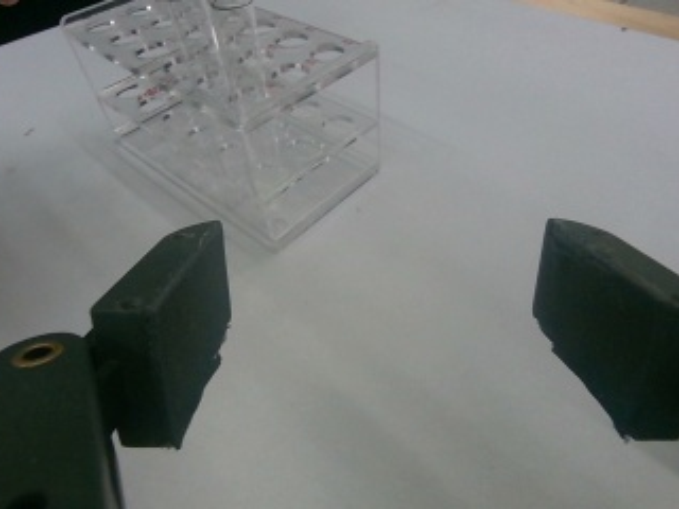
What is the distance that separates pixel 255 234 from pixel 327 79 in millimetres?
84

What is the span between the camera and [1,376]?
64 millimetres

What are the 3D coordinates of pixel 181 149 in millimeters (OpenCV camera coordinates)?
(-90, -60, 263)

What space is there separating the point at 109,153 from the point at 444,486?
263mm

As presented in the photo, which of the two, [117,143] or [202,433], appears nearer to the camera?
[202,433]

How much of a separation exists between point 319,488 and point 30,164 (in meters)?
0.26

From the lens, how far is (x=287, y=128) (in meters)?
0.24

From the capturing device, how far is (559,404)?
0.17 m

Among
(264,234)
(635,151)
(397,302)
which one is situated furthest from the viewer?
(635,151)

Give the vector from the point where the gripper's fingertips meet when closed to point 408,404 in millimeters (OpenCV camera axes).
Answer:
(14, 47, 59)

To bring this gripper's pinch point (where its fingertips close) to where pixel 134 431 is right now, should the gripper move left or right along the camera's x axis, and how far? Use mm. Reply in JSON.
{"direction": "left", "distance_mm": 44}

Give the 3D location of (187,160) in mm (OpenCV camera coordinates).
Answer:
(-88, -55, 268)

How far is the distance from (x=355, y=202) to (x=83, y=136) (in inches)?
7.49

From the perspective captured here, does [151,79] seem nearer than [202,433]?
No

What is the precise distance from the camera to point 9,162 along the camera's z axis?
0.944ft

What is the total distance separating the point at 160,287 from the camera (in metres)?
0.08

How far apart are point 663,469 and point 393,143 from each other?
202mm

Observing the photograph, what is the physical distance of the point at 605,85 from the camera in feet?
0.99

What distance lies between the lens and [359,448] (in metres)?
0.16

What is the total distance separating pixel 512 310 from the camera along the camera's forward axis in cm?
19.4

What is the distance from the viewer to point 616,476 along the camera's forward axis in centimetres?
14.9

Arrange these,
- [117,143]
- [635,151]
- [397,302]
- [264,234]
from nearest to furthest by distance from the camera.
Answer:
[397,302], [264,234], [635,151], [117,143]

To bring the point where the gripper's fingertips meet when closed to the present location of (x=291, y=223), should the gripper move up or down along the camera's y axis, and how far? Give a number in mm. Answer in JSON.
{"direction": "up", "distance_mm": 24}

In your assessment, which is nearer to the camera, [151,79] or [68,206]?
[151,79]

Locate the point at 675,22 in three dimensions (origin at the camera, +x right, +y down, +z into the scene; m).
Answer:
(0.294, -0.203, 0.393)

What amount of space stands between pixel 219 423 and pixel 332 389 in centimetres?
4.3

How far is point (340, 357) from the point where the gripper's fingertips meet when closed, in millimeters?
81
